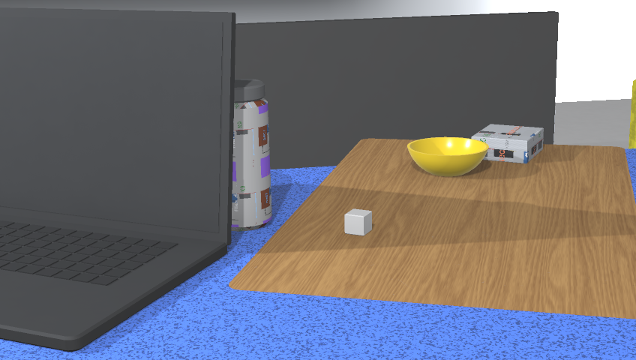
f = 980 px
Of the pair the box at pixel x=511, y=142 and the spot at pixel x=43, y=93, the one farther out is the box at pixel x=511, y=142.
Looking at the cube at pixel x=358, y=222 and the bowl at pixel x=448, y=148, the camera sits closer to the cube.
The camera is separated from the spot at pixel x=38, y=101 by ninety-eight centimetres.
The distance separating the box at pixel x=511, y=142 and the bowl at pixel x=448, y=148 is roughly eight centimetres.
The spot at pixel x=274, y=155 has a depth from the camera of one hundred fifty-four centimetres.
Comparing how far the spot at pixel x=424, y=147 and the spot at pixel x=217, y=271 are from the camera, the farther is the spot at pixel x=424, y=147.
